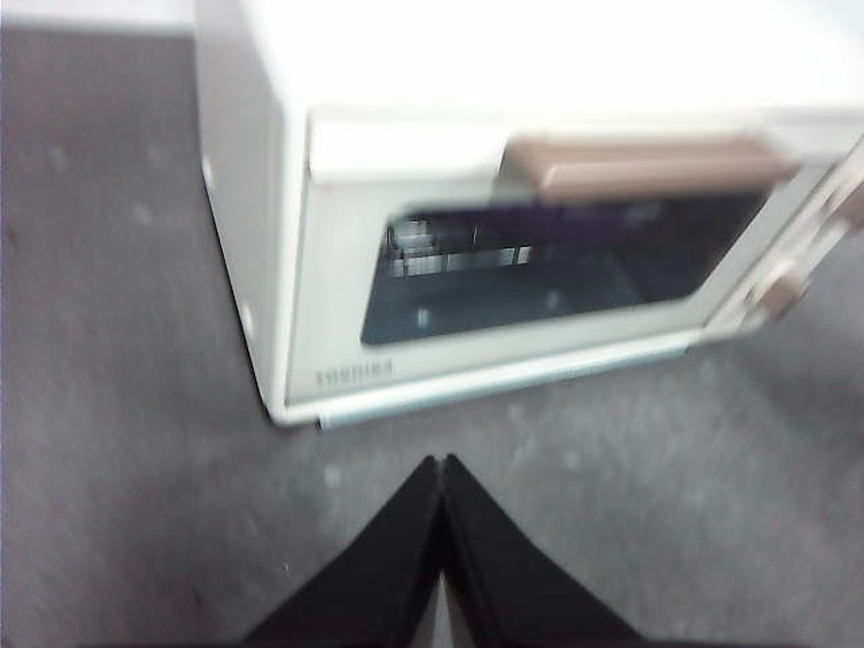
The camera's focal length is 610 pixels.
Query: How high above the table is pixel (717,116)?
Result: It's 0.208m up.
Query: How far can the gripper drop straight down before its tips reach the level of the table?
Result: The drop is 0.199m.
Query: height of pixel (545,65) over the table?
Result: It's 0.214m up.
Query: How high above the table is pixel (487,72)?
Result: It's 0.213m up.
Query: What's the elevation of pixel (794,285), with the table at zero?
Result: Its height is 0.099m.
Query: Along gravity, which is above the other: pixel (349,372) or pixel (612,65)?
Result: It's pixel (612,65).
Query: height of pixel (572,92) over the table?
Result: It's 0.212m up.
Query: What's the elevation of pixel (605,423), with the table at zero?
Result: Its height is 0.000m.
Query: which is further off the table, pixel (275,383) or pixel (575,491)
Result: It's pixel (275,383).
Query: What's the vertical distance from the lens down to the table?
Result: It's 0.306m up.
